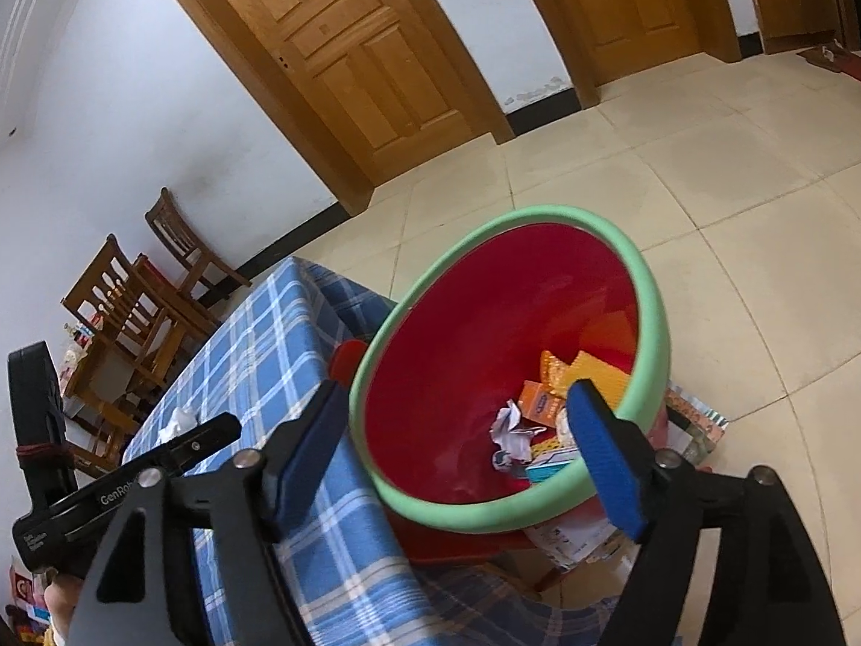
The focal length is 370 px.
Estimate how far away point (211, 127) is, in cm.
153.7
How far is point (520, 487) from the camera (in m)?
0.377
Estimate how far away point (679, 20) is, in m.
1.276
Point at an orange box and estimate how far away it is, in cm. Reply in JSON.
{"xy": [536, 402], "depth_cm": 40.1}
